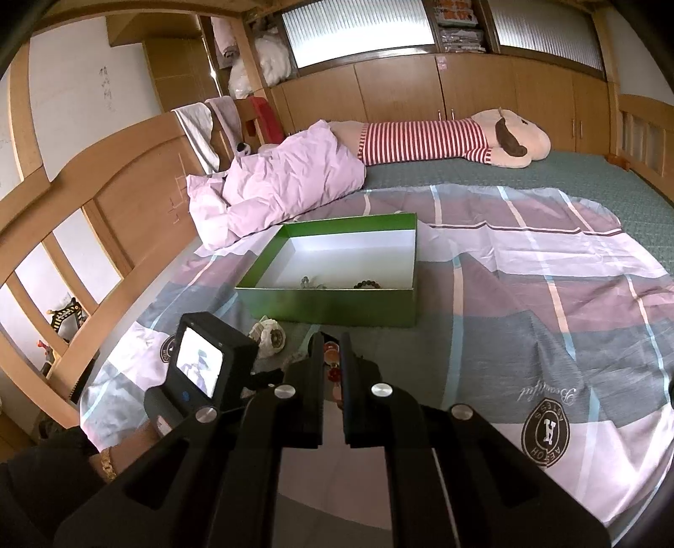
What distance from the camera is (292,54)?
963mm

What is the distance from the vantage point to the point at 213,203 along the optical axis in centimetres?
68.5

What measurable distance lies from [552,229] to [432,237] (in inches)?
11.38

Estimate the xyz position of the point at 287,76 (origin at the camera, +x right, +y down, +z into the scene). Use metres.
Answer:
(-0.235, -1.012, 1.023)

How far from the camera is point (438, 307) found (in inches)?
13.86

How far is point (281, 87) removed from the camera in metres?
1.045

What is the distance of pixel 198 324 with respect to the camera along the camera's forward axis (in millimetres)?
200

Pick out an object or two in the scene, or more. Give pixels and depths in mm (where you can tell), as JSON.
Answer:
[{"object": "crumpled pink duvet", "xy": [278, 186], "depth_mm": 678}, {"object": "wooden headboard", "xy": [84, 198]}, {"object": "dark bead bracelet", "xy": [369, 286]}, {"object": "striped plush toy", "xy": [442, 139], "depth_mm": 834}]

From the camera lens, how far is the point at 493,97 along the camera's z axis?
2.634 ft

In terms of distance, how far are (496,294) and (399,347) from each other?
0.534 ft

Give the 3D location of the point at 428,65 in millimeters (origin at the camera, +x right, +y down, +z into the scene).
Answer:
(423, -931, 815)

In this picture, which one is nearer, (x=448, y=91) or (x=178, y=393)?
(x=178, y=393)

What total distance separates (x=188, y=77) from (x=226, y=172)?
199.7 cm

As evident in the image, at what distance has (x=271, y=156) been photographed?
0.752 meters

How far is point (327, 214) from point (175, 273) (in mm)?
471

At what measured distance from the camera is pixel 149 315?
0.524 meters

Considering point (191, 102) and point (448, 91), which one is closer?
point (448, 91)

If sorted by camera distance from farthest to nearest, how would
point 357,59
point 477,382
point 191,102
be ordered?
point 191,102
point 357,59
point 477,382
